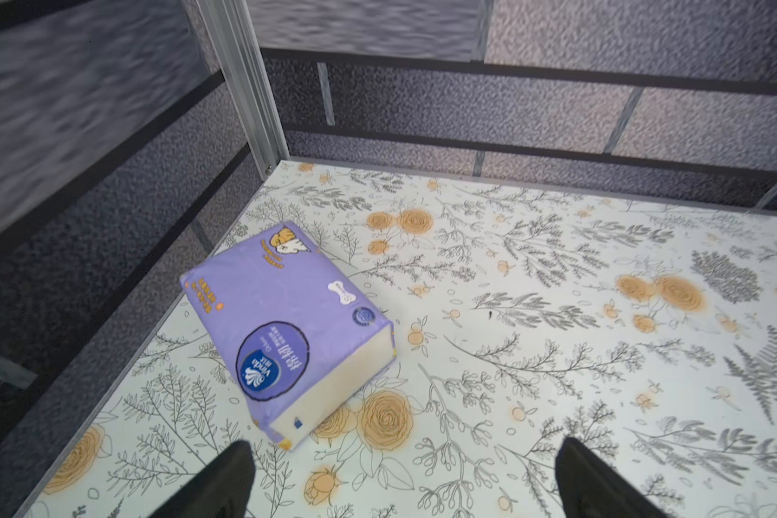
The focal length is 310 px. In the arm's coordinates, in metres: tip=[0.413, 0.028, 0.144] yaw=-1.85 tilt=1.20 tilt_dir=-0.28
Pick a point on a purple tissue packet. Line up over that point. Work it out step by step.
Purple tissue packet: at (287, 327)
Where the gripper would land: (399, 514)
Offset right in the picture ≈ -0.071 m
Offset up in the picture ≈ 0.085 m
Picture right, in the arm's axes = (cos(yaw), sin(yaw)) = (cos(-1.85), sin(-1.85)) = (-0.276, -0.961)
Picture up, in the arm's axes = (-sin(yaw), cos(yaw)) = (0.961, -0.276)
Move = offset right × picture right + offset up × picture up = -0.071 × (-0.276, -0.961) + 0.085 × (0.961, -0.276) = (0.101, 0.045) m
Goal = tip + move = (0.413, 0.028) + (0.101, 0.045) = (0.514, 0.073) m
Distance to move = √(0.101² + 0.045²) = 0.111 m
Lined up before moving (within 0.02 m)? 0.111 ≥ 0.02, so no
